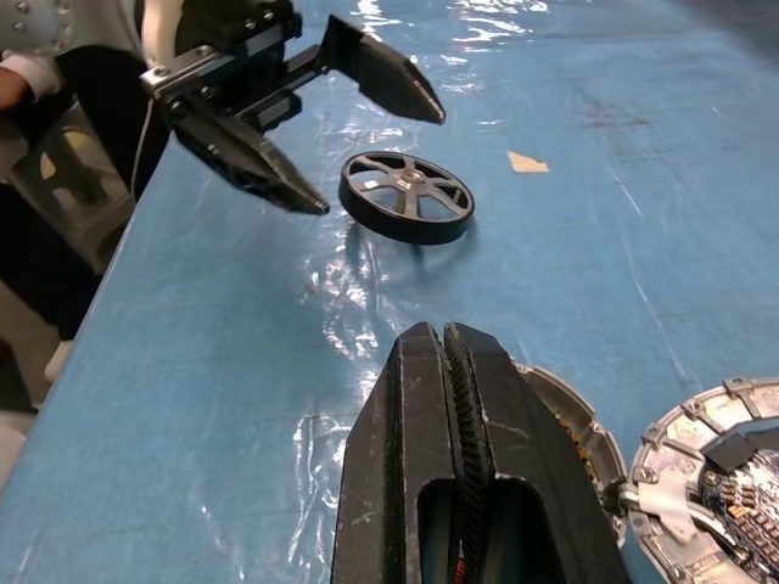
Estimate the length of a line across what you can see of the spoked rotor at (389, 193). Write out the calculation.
Actual size ~ 7.8 cm
Edges: (341, 180), (471, 217)
Size in pixels = sqrt((471 - 341)**2 + (217 - 180)**2) = 135 px
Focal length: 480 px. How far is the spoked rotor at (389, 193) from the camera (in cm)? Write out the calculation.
Depth = focal length * actual size / size in pixels = 480 * 7.8 / 135 = 27.7 cm
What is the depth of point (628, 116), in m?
0.399
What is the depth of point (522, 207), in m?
0.317
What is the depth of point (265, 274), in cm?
27.8
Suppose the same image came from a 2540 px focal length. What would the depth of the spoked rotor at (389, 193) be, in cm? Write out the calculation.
Depth = focal length * actual size / size in pixels = 2540 * 7.8 / 135 = 146.8 cm
